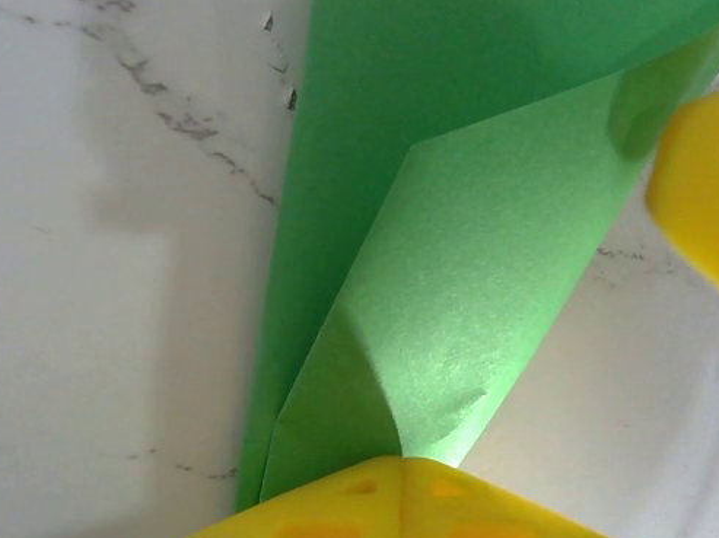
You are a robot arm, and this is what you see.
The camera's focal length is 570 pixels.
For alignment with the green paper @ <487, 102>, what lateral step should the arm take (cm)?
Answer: 1.3 centimetres to the right
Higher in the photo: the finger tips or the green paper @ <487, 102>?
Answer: the green paper @ <487, 102>
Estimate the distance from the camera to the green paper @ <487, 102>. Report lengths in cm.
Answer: 9.1 centimetres
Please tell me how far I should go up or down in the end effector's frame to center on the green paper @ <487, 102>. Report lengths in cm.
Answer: 5.7 centimetres up
